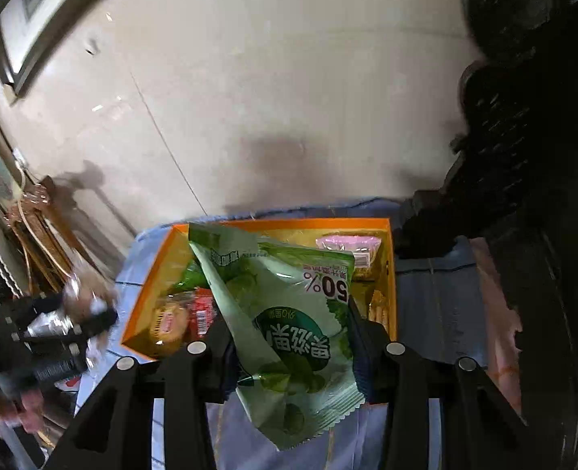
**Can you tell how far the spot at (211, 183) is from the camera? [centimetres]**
That's 47.4 centimetres.

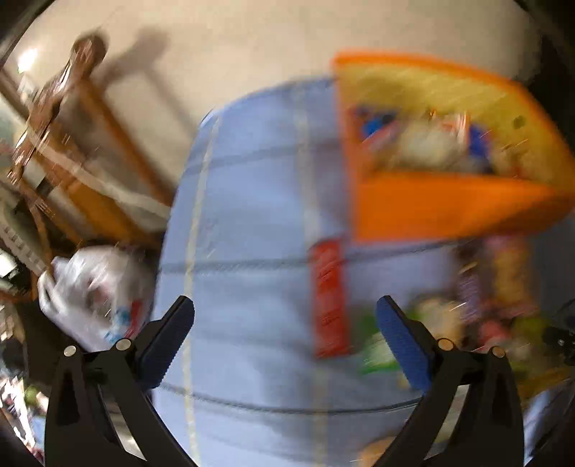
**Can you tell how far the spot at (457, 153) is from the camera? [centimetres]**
That's 17.7 centimetres.

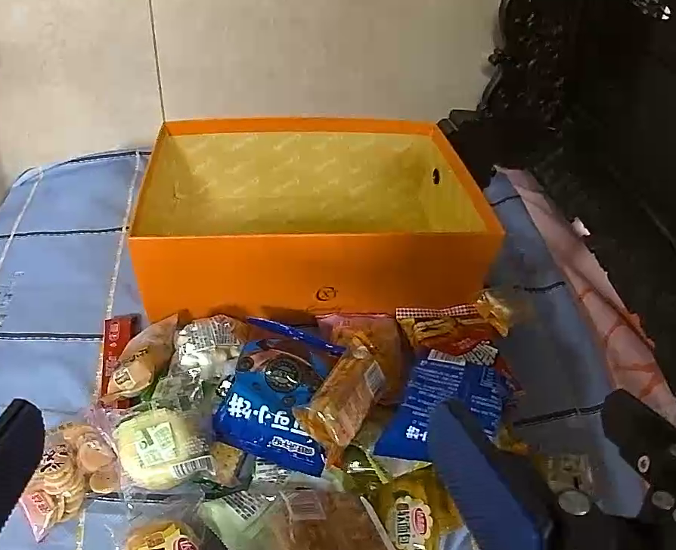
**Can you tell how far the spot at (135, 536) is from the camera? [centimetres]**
That's 26.9 centimetres.

